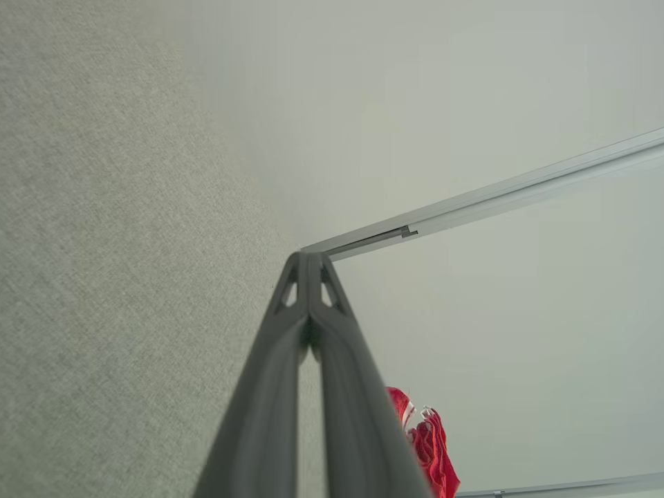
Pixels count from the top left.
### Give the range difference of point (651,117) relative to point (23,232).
44.6 cm

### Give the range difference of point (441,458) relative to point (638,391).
-38.3 cm

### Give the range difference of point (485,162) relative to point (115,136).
44.9 cm

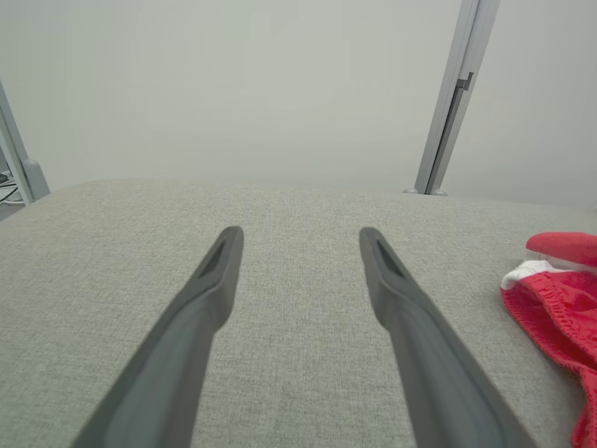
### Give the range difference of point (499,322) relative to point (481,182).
-48.6 cm

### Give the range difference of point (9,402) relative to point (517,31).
-36.5 cm

